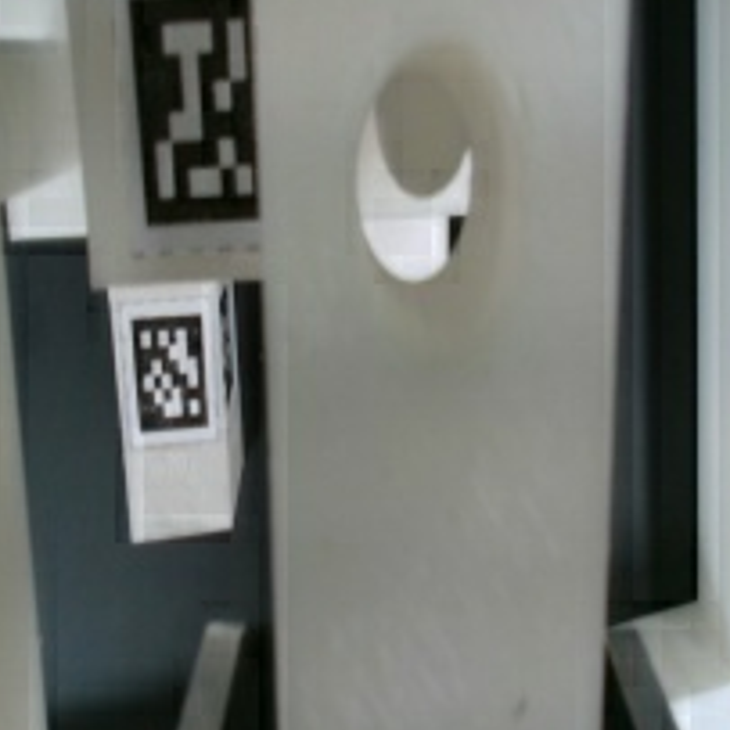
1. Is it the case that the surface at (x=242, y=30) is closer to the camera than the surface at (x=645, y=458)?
yes
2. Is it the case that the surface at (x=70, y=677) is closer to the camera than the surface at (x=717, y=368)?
no
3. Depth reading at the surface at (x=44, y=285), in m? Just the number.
0.197
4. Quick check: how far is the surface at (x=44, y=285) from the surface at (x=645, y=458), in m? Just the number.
0.215
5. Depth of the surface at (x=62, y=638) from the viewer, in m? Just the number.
0.218
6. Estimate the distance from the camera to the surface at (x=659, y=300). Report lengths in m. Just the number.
0.198
